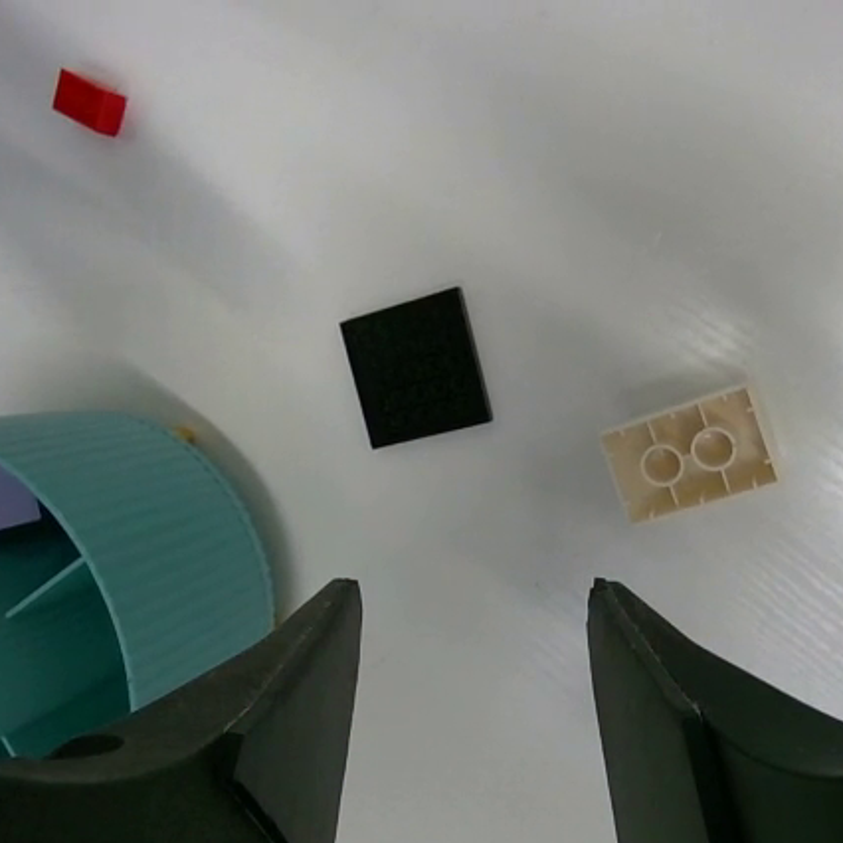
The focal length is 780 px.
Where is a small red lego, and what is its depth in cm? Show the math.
Pixel: (84, 99)
Edges: (56, 89), (122, 118)
Span in the image = √((122 - 56)² + (118 - 89)²) = 72 px
Actual span ≈ 2.7 cm
Depth = focal length · actual span / span in the image = 780 · 2.7 / 72 = 29.2 cm
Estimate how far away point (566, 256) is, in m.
0.254
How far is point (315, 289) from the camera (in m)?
0.286
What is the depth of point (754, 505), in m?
0.250
